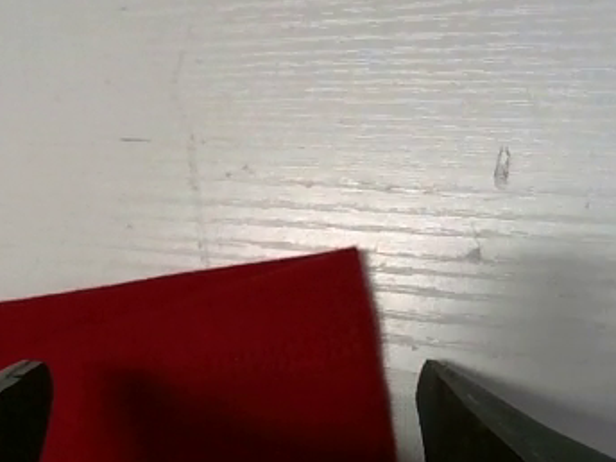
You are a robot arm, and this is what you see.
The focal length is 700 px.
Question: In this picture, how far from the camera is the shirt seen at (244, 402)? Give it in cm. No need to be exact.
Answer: around 16 cm

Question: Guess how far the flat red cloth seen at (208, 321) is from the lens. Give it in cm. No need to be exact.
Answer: around 16 cm

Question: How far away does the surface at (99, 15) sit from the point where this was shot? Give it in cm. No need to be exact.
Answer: around 18 cm

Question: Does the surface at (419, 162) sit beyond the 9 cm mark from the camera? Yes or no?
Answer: yes

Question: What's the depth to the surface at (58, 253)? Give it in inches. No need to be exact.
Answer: around 7 in

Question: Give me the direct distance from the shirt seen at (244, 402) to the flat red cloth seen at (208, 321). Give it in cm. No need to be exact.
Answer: around 2 cm

